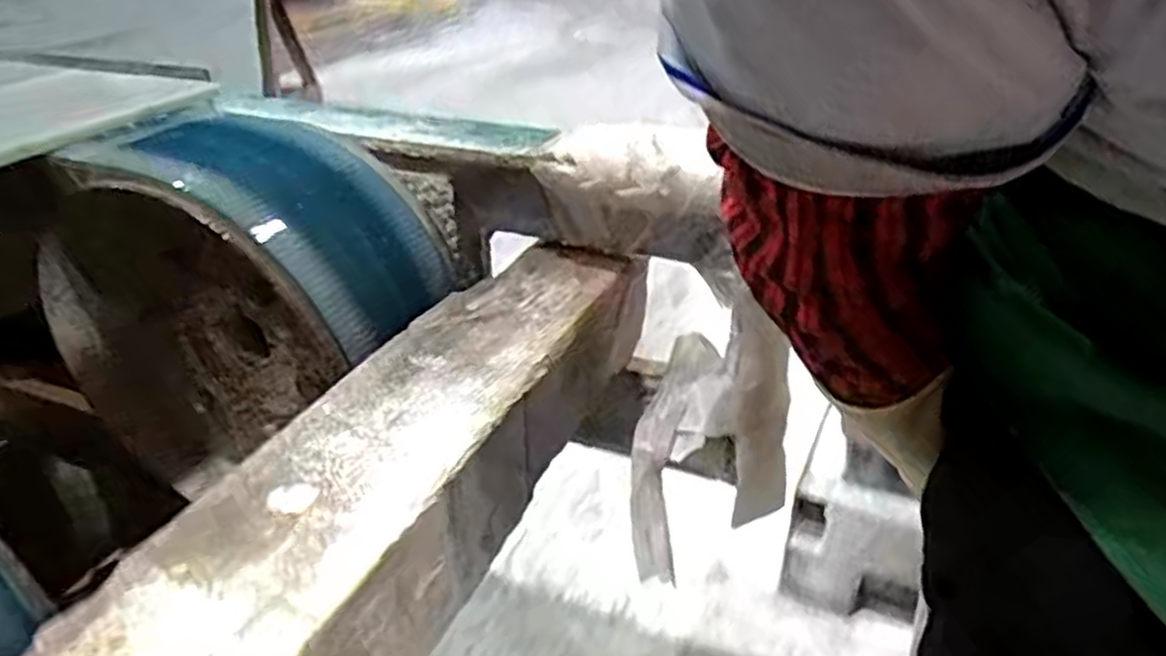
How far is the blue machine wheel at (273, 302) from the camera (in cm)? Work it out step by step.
Edge pixels: (95, 405), (392, 169)
Physical size ≈ 26.8 cm
Size in the image = √((392 - 95)² + (405 - 169)²) = 379 px
Focal length ≈ 800 px
Distance = focal length × physical size / size in the image = 800 × 26.8 / 379 = 56.6 cm
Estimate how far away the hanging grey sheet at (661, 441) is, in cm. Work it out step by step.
Edge pixels: (698, 332), (638, 577)
Physical size ≈ 18.9 cm
Size in the image = √((698 - 638)² + (577 - 332)²) = 252 px
Distance = focal length × physical size / size in the image = 800 × 18.9 / 252 = 60.0 cm
